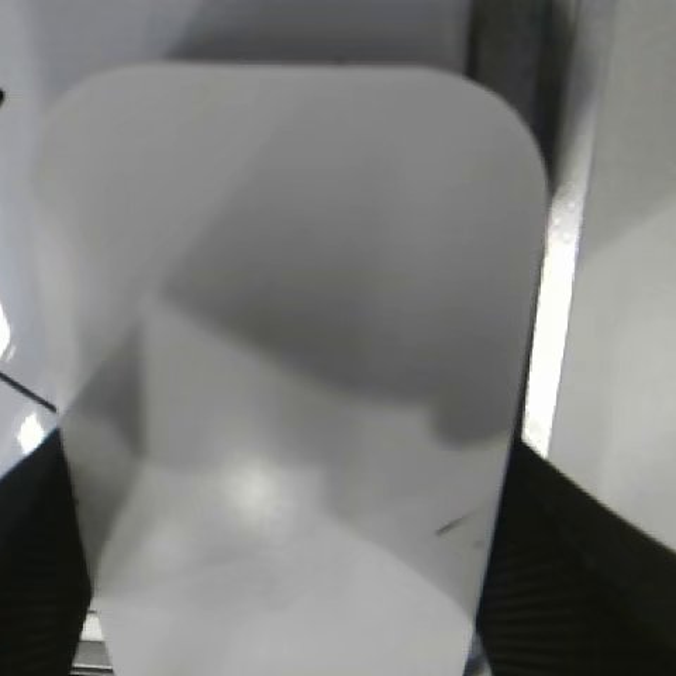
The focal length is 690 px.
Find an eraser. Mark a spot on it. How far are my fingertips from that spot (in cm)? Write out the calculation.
Where the fingertips would meet: pixel (278, 457), depth ~ 12.1 cm
Eraser: pixel (296, 311), depth ~ 8.6 cm
Ahead = object depth - fingertip depth = 8.6 - 12.1 = -3.5 cm
Right of the fingertips ~ 0.3 cm
Down from the fingertips ~ -2.5 cm
Total distance = sqrt(ahead**2 + right**2 + down**2) = sqrt((-3.5)**2 + 0.3**2 + (-2.5)**2) = 4.3 cm
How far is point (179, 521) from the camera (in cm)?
10.1
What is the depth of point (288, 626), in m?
0.110
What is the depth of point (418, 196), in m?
0.080
